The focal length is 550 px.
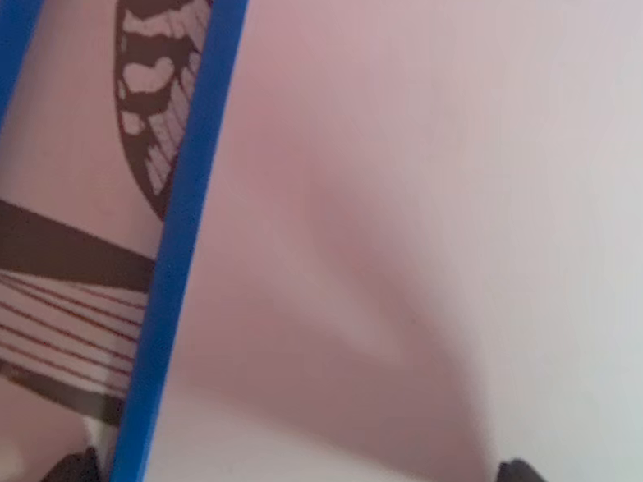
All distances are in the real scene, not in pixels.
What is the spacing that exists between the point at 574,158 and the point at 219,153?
0.062 meters

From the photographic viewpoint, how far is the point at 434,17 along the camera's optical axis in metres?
0.093

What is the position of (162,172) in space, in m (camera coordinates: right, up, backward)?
(-0.027, 0.011, -0.091)

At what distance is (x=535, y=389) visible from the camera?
0.349 feet

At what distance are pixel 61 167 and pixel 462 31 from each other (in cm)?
7.0

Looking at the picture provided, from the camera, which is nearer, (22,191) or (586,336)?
(22,191)

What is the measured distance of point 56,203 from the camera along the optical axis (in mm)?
84

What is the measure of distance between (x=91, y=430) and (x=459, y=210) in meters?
0.072

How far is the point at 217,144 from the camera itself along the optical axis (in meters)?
0.090

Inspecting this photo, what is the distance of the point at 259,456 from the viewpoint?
0.101 m

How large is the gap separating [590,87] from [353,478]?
7.8cm

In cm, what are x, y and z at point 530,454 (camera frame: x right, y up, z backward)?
(3.9, -3.6, -10.9)

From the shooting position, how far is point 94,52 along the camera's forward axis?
0.082 m

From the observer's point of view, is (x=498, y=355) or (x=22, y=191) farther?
(x=498, y=355)

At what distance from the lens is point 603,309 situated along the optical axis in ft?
0.342

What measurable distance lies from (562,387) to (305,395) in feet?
0.156

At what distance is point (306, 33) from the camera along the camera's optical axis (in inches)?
3.55

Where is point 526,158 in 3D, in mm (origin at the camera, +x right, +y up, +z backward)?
(36, 14, -98)

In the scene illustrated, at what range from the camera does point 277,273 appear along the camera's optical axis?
0.316ft

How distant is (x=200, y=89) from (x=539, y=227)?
63mm
